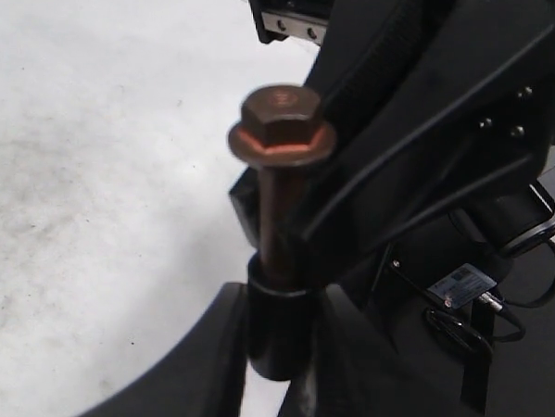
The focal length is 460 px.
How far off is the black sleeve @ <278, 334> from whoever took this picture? 10.7cm.
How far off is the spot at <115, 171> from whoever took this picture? 42.2cm.
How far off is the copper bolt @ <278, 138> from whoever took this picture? 7.9cm.
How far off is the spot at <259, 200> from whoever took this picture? 9.2cm.
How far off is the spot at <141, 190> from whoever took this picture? 42.4cm.
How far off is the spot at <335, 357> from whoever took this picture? 8.8cm.
